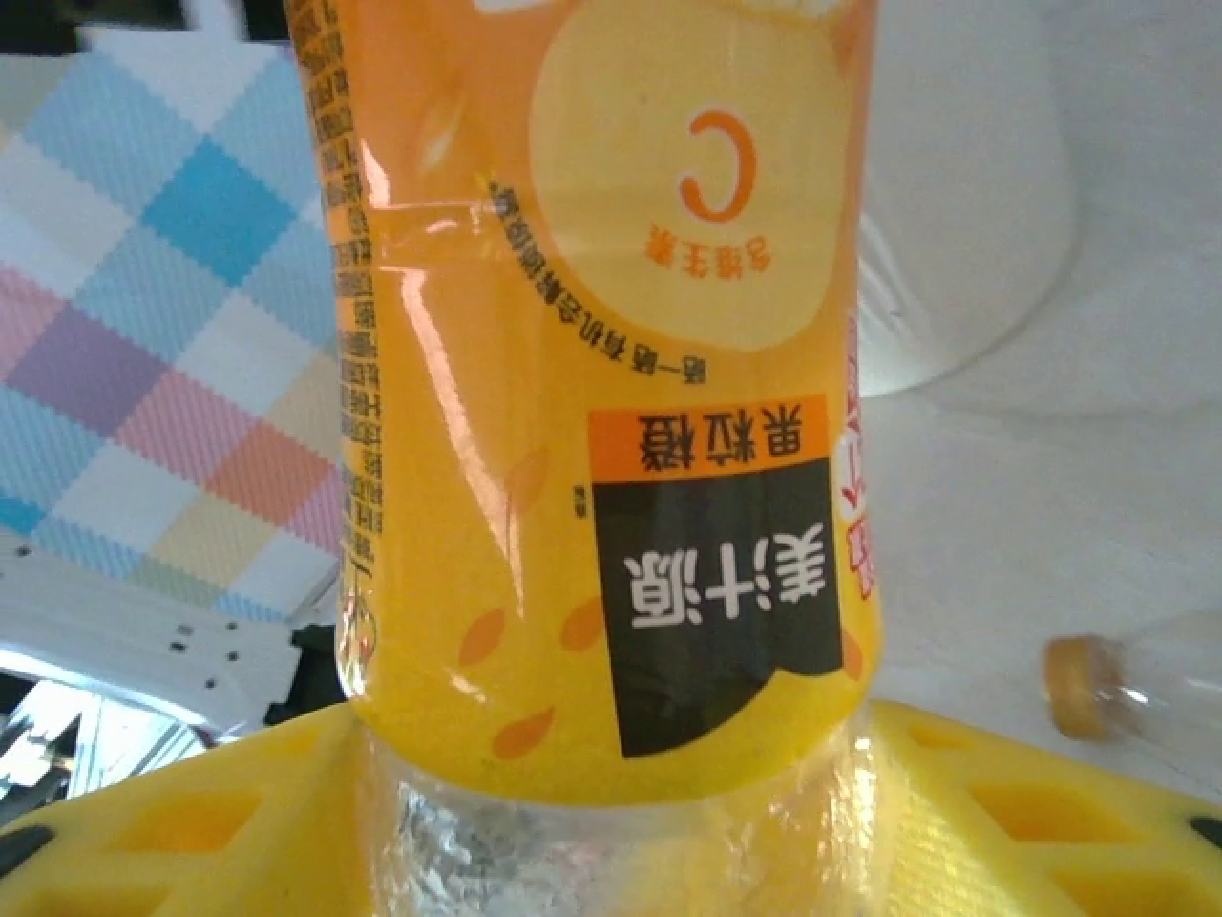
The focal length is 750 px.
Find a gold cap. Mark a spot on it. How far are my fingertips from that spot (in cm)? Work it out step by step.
Where the fingertips would meet: pixel (614, 744), depth: about 9.3 cm
Gold cap: pixel (1079, 663), depth: about 29.0 cm
Ahead = object depth - fingertip depth = 29.0 - 9.3 = 19.7 cm
Right of the fingertips: about 18.5 cm
Down from the fingertips: about 4.4 cm
Total distance = sqrt(ahead^2 + right^2 + down^2) = sqrt(19.7^2 + 18.5^2 + 4.4^2) = 27.4 cm
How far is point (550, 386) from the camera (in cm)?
6.1
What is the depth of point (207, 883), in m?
0.056
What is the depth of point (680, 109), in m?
0.060
